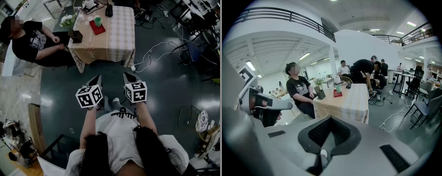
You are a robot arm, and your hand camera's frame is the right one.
Q1. depth of the cup at (338,90)
A1. Roughly 25.9 in

Q2. Quick one: depth of the surface at (321,68)?
A2. Roughly 230.9 in

Q3. What's the distance to the surface at (342,60) from the camera position?
A3. Roughly 83.4 in

Q4. distance camera the surface at (366,53)
A4. Roughly 95.7 in

Q5. Given the surface at (348,106) and the surface at (345,87), return the one farther from the camera.
A5. The surface at (345,87)

Q6. Ranking the surface at (364,118) and the surface at (338,79) by distance from the camera, which comes out farther?
A6. The surface at (338,79)

